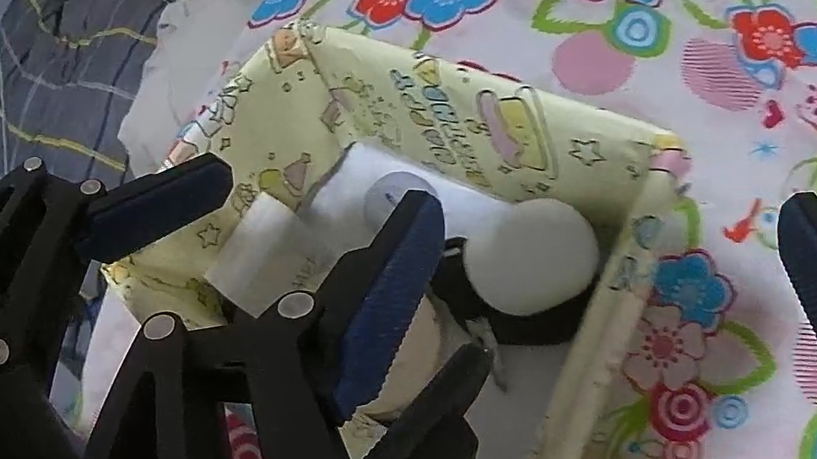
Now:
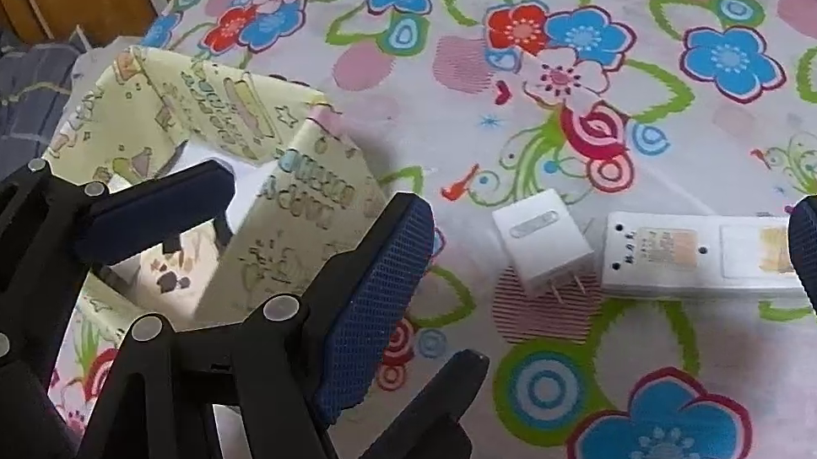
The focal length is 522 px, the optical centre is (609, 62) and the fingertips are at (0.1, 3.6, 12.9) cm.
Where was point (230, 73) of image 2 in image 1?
[485, 82]
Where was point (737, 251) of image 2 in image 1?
out of view
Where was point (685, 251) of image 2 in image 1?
out of view
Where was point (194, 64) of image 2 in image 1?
[419, 63]
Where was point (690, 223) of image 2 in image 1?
out of view
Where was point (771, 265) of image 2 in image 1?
out of view
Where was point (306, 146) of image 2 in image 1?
[661, 208]
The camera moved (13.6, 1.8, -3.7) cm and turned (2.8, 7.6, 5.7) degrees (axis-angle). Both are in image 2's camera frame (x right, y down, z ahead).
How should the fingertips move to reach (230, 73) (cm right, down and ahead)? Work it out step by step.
Match in image 1: (485, 82)
Lens distortion: too large to triangulate
Estimated depth: about 22.7 cm
Right of the camera: about -20.4 cm
Down from the camera: about 0.6 cm
Offset = (right, down, depth) - fingertips = (-20.4, 0.6, 22.7) - (0.1, 3.6, 12.9) = (-20.5, -3.0, 9.8) cm
Between the fingers? no
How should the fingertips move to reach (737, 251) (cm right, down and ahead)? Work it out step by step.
Match in image 1: out of view, so can't triangulate
Estimated depth: about 25.1 cm
Right of the camera: about 6.6 cm
Down from the camera: about 9.7 cm
Offset = (right, down, depth) - fingertips = (6.6, 9.7, 25.1) - (0.1, 3.6, 12.9) = (6.5, 6.1, 12.2) cm
Between the fingers? no
